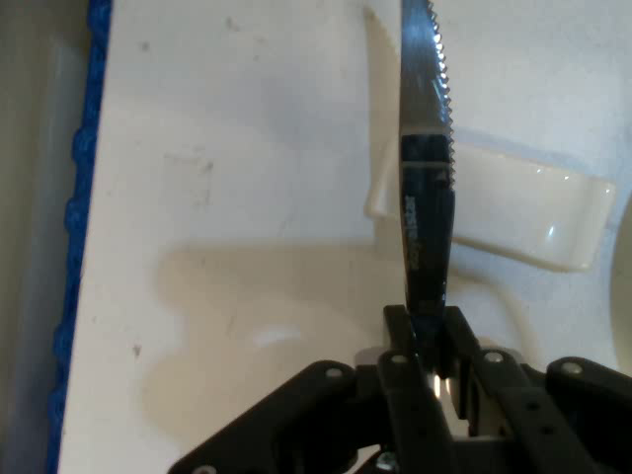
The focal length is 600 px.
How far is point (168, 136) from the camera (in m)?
0.226
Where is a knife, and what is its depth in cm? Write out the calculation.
Location: (428, 188)
Endpoints: (400, 185), (453, 184)
Size in pixels = sqrt((453 - 400)^2 + (185 - 184)^2) = 53 px
Real size: about 1.4 cm
Distance from the camera = focal length * real size / size in pixels = 600 * 1.4 / 53 = 15.8 cm
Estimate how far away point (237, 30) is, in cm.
22.1
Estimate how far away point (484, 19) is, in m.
0.209
